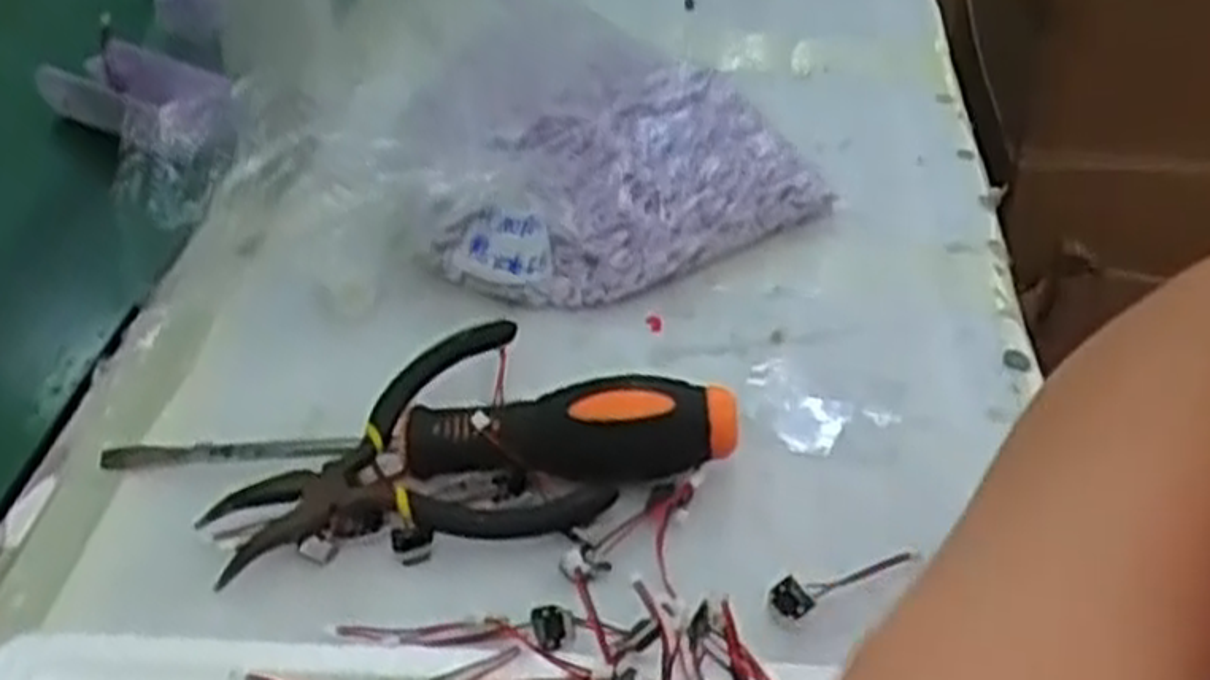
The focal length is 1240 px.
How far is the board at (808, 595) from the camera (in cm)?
36.2
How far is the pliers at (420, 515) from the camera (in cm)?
39.1
